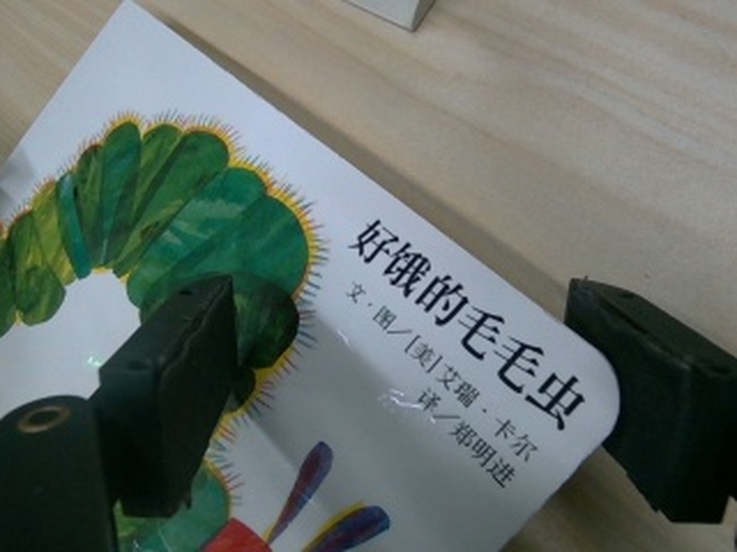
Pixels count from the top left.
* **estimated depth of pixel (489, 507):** 8.2cm
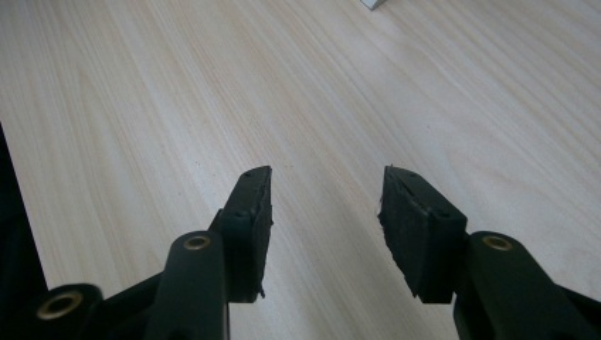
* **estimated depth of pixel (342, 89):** 19.2cm
